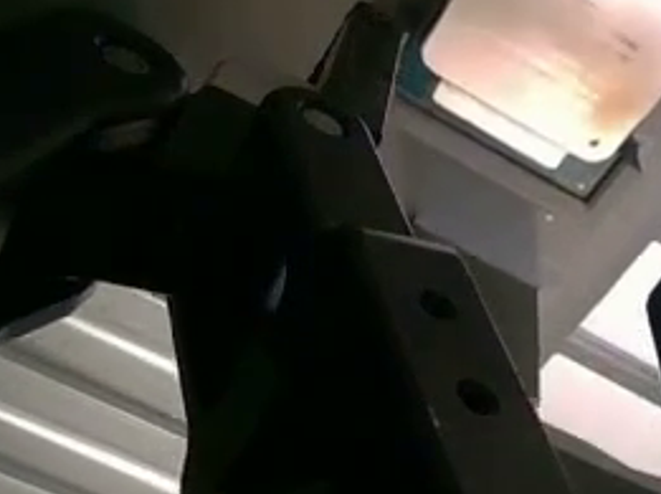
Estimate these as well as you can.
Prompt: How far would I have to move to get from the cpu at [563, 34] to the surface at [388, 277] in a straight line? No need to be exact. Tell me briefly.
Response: 4 in or so.

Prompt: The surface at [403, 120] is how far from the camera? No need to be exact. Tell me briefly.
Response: 8 in, roughly.

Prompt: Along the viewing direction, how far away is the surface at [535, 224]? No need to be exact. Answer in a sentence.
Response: Its depth is about 8 in.

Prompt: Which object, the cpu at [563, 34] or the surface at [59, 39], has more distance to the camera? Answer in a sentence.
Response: The cpu at [563, 34] is further.

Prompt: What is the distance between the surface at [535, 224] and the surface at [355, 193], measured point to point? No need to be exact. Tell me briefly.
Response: Somewhere around 5 in.

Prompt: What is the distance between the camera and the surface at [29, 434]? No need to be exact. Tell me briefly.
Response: Approximately 11 in.

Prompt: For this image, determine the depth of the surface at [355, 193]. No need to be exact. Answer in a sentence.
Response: That's 4 in.

